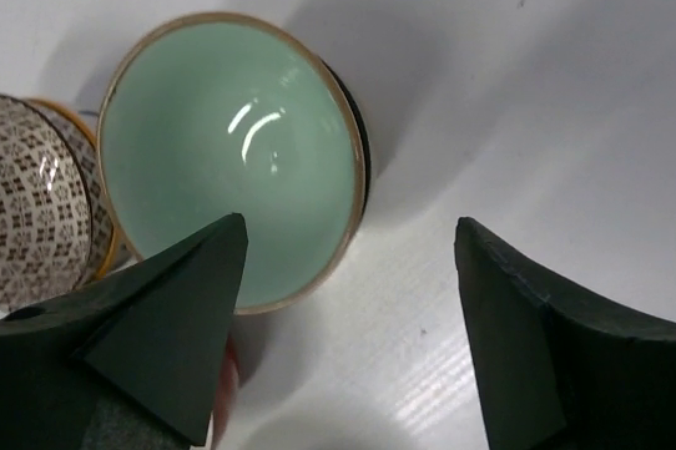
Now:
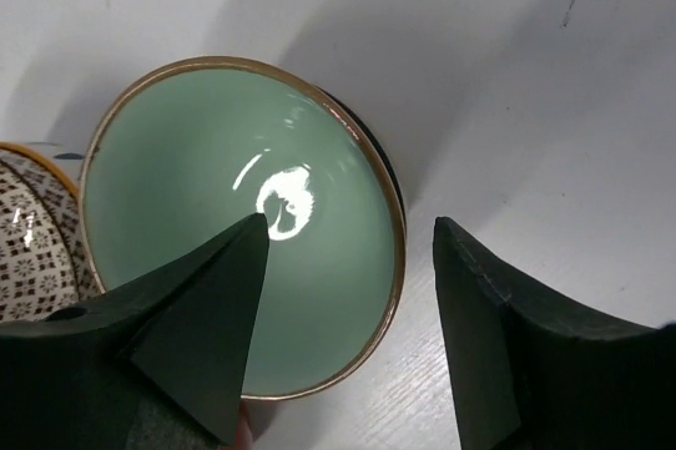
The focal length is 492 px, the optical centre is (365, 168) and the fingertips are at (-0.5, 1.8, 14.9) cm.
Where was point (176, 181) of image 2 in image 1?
[180, 124]
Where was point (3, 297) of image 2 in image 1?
[26, 241]
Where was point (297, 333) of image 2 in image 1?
[274, 260]
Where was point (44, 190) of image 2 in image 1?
[68, 135]
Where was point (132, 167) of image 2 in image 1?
[143, 110]
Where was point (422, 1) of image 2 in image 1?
out of view
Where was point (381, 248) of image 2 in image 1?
[347, 195]
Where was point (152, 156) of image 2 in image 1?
[160, 100]
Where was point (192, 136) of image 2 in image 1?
[195, 83]
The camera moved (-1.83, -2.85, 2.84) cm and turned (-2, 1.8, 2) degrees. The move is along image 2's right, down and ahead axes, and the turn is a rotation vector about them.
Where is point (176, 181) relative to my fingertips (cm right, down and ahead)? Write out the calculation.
Match in image 1: (180, 124)
Lens distortion: small
Corrected for the turn = (180, 124) rotated by (2, -1.8, -2) degrees = (160, 113)
Shift in y = 113 − 181 = -68 px
Pixels from centre = 113 − 168 = -55 px
Depth = (focal length × move down − pixels from centre × move ahead) ÷ shift = (492 × (-2.85) − (-55) × 2.84) ÷ (-68) = (-1402.2 − (-156.2)) ÷ (-68) = -1246 ÷ (-68) = 18.3 cm
Right of the camera = (x − centre x) × depth ÷ focal length = (176 − 365) × 18.3 ÷ 492 = -7.0 cm
Down from the camera = (y − centre y) × depth ÷ focal length = (181 − 168) × 18.3 ÷ 492 = 0.5 cm
From the fingertips = (right, down, depth) − fingertips = (-7.0, 0.5, 18.3) − (-0.5, 1.8, 14.9) = (-6.5, -1.3, 3.4) cm
Would the fingertips close on that exact spot? no
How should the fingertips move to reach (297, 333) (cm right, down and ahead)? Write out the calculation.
Match in image 1: (274, 260)
Lens distortion: small
Corrected for the turn = (274, 260) rotated by (2, -1.8, -2) degrees = (261, 246)
Shift in y = 246 − 333 = -87 px
Pixels from centre = 246 − 168 = 78 px
Depth = (focal length × move down − pixels from centre × move ahead) ÷ shift = (492 × (-2.85) − 78 × 2.84) ÷ (-87) = (-1402.2 − 221.52) ÷ (-87) = -1623.72 ÷ (-87) = 18.7 cm
Right of the camera = (x − centre x) × depth ÷ focal length = (297 − 365) × 18.7 ÷ 492 = -2.6 cm
Down from the camera = (y − centre y) × depth ÷ focal length = (333 − 168) × 18.7 ÷ 492 = 6.3 cm
From the fingertips = (right, down, depth) − fingertips = (-2.6, 6.3, 18.7) − (-0.5, 1.8, 14.9) = (-2.1, 4.5, 3.8) cm
Would the fingertips close on that exact spot? no
